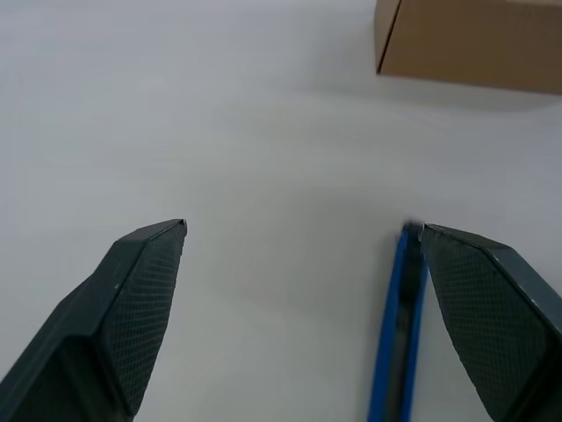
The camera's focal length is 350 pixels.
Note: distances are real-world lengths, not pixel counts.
point (x=411, y=331)–point (x=129, y=345) distance: 0.12 m
the cutter near (x=397, y=333) z-depth: 0.15 m
point (x=419, y=409) observed depth: 0.13 m
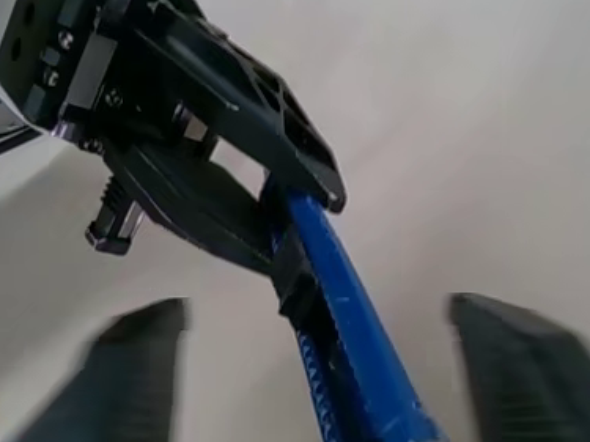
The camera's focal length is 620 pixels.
the cutter near (x=350, y=346)–point (x=195, y=140) distance: 0.09 m
the cutter near (x=350, y=346) z-depth: 0.09 m
point (x=501, y=357) observed depth: 0.08 m
